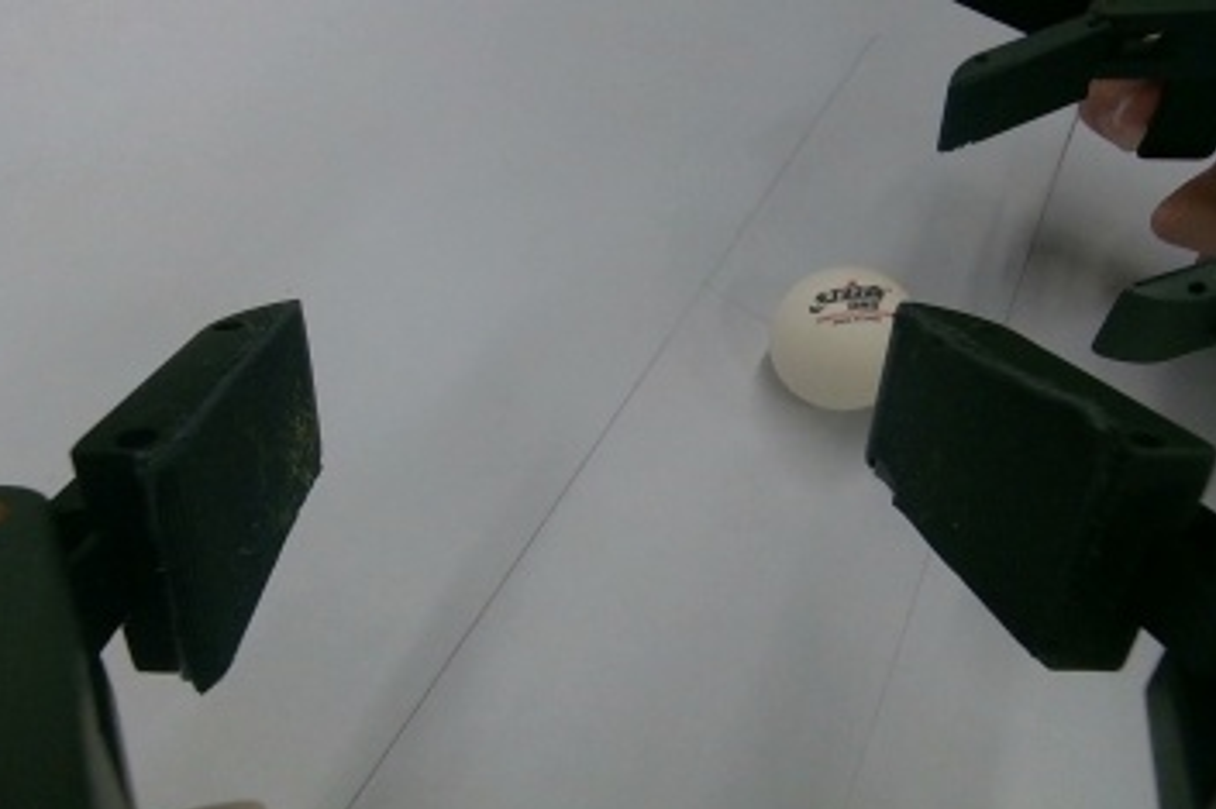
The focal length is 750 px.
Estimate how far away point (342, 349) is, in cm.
20.4
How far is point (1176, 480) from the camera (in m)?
0.06
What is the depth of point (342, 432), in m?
0.19
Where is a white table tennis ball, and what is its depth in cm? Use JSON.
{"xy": [835, 314], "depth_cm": 19.3}
